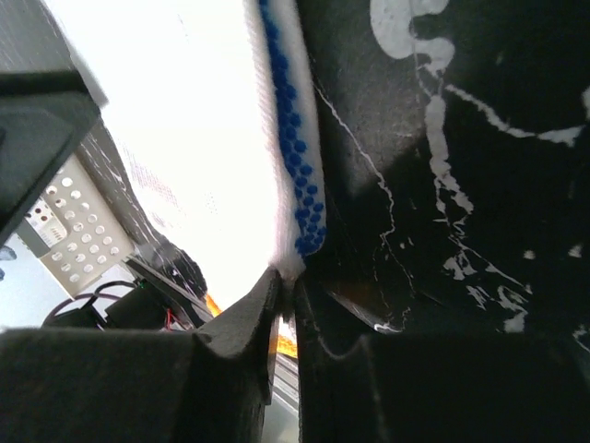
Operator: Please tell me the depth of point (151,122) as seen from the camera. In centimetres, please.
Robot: Roughly 15.3 centimetres from the viewpoint.
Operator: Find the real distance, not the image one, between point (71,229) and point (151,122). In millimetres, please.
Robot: 274 millimetres or so.
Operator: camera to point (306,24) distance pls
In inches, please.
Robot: That's 3.1 inches.
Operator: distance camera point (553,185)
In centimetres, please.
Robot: Its depth is about 6.2 centimetres.
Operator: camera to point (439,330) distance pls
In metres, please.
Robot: Roughly 0.109 metres from the viewpoint.
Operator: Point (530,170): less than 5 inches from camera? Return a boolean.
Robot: True
